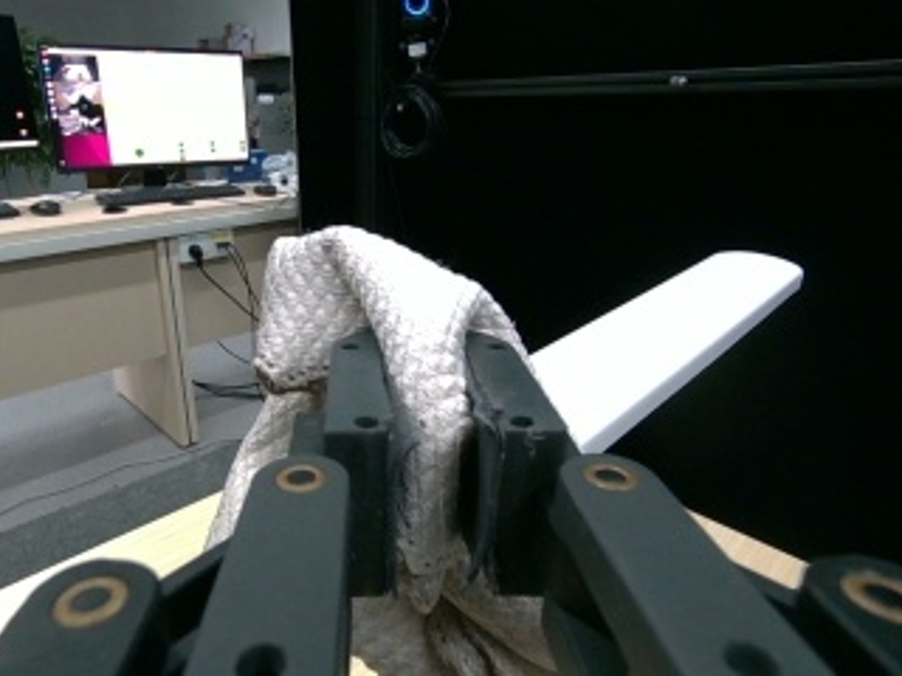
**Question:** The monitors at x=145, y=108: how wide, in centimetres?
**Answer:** 33.7 centimetres.

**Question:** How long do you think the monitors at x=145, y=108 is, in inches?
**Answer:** 23.7 inches.

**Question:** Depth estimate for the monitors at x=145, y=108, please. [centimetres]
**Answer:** 191.8 centimetres.

